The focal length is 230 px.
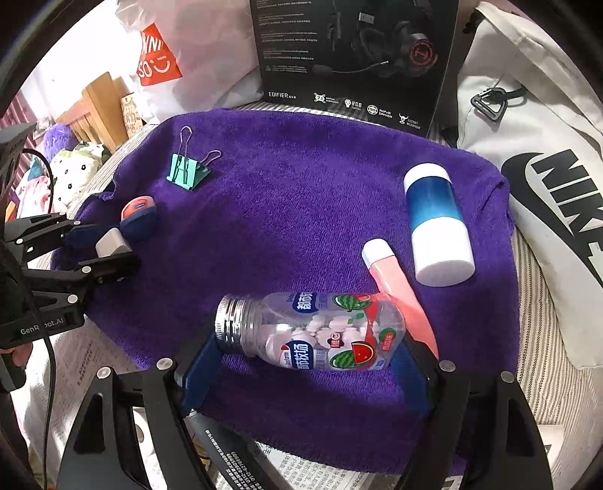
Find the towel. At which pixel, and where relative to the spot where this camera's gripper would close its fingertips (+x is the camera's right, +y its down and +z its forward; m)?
(302, 211), offset (-0.004, -0.067, 0.029)

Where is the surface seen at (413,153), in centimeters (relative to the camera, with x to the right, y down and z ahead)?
(8.3, -7.9, 15.3)

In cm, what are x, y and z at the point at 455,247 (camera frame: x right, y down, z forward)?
(7.7, -0.4, 10.3)

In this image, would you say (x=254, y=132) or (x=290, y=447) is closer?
(x=290, y=447)

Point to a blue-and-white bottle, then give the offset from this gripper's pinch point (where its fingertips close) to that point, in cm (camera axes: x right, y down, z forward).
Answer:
(437, 226), offset (6.9, -5.2, -2.0)

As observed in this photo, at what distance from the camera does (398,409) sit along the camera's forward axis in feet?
0.309

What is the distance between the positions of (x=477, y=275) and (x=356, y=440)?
4.77 inches

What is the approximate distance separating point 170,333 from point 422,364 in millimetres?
137

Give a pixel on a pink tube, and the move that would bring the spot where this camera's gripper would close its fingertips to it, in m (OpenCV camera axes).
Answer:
[400, 290], offset (0.049, -0.018, -0.014)

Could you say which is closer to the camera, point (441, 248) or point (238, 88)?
point (441, 248)

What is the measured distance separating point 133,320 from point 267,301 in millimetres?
106

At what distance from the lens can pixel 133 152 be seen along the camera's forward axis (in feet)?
0.567

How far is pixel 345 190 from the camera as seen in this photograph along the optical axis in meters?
0.166

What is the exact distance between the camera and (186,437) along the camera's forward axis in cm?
4.2

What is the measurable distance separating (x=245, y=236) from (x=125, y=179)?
0.147 m

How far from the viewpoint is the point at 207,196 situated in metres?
0.172

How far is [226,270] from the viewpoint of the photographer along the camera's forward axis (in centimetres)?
13.9

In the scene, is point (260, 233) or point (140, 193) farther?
point (140, 193)

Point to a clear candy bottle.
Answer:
(313,330)

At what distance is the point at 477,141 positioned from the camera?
0.154m

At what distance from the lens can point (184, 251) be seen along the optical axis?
0.148 metres
